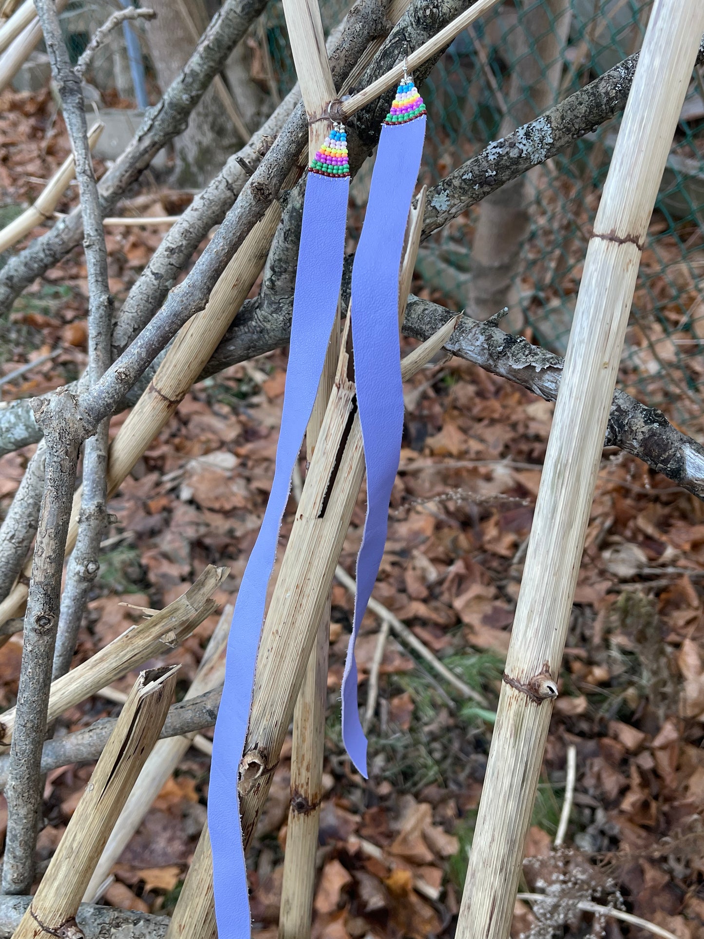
What's the 3D distance the bamboo node at <535, 685> to the bare twig at <410, 640>?
Answer:
About 43.5 centimeters.
What's the 3D distance point <664, 805> to point <543, 375>?
Answer:
About 39.0 centimeters.
What's the 3D distance point <147, 581> to point <607, 688>?
Answer:
About 38.8 centimeters.
Which is further off, the bare twig at <410, 640> or point <543, 375>?
Answer:
Probably the bare twig at <410, 640>.
At what distance from the camera does the bamboo node at <535, 685> appear?
Answer:
21.4 centimeters or so.
Ranking point <147, 581> and point <664, 805> by distance from the camera, which comes out farther?
Answer:
Point <147, 581>, it's more distant.
Please tell me the depth of point <607, 688> as seen from the camera.
Answer:
Its depth is about 60.7 centimeters.
